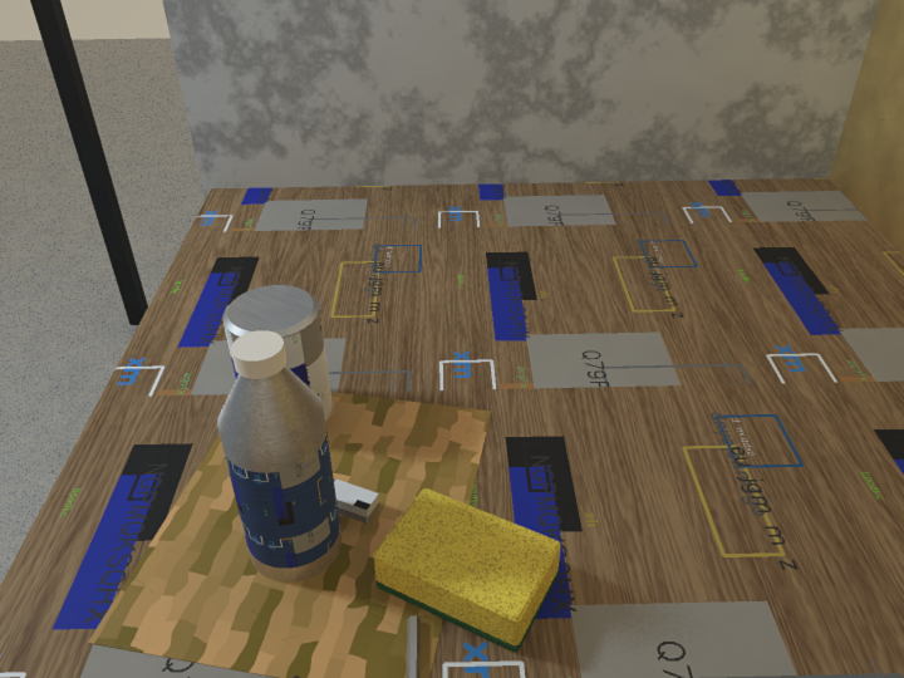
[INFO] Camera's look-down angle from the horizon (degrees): 36
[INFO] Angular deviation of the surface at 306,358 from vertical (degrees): 0
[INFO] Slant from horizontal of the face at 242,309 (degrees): 0
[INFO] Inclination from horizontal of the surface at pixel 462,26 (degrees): 90
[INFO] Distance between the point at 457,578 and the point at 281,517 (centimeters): 11.7
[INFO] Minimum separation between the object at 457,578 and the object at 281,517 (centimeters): 3.7
